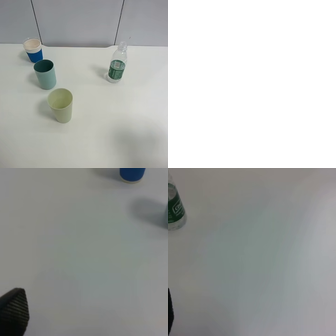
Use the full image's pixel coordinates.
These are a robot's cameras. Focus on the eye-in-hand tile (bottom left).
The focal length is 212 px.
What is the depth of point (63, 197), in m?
0.446
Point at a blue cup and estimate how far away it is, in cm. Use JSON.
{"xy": [132, 174], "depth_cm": 44.1}
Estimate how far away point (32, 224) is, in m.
0.403
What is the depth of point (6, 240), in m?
0.381
